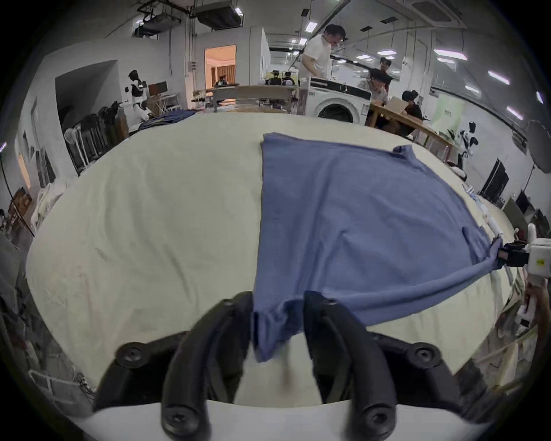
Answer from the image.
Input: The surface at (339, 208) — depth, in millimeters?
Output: 232 millimeters.
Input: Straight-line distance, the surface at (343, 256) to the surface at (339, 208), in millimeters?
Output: 84 millimeters.
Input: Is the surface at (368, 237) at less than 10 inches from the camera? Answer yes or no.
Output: Yes.
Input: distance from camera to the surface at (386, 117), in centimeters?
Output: 159.4 centimeters.
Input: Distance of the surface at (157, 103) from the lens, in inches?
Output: 104.1 inches.
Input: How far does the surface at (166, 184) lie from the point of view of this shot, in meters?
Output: 0.250 meters.
